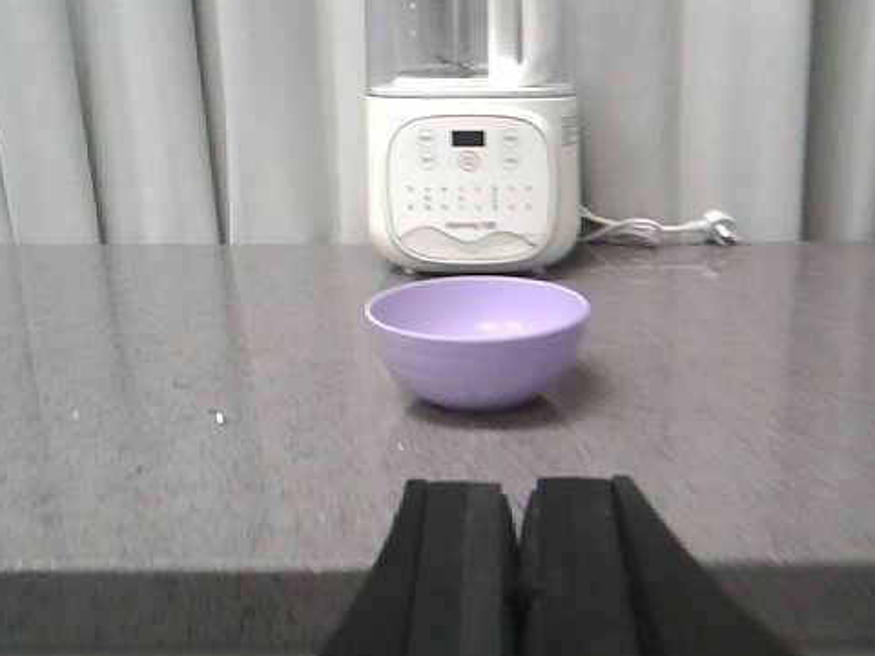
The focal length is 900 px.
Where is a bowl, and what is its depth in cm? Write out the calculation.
Position in the image: (467, 341)
Edge pixels: (376, 342), (578, 342)
Apparent size = 578 - 376 = 202 px
Actual size ≈ 11.5 cm
Depth = focal length · actual size / apparent size = 900 · 11.5 / 202 = 51.2 cm
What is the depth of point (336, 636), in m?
0.086
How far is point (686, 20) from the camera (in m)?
0.974
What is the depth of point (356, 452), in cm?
48.4
